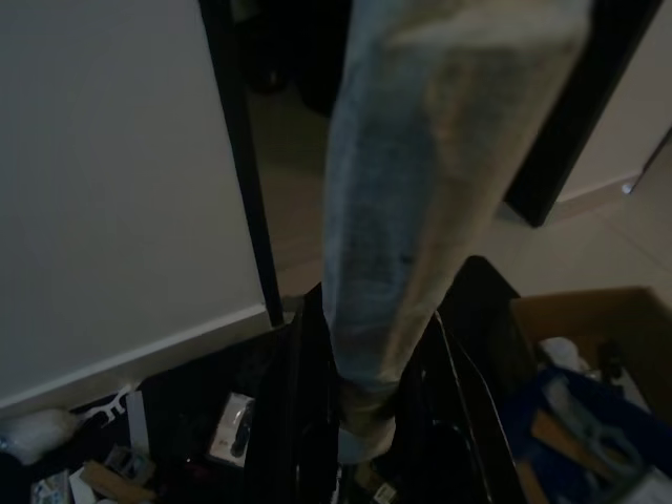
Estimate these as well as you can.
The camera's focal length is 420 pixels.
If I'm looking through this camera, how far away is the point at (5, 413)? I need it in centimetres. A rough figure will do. 55
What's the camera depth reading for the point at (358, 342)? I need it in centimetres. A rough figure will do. 6
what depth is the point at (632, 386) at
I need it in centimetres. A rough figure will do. 59
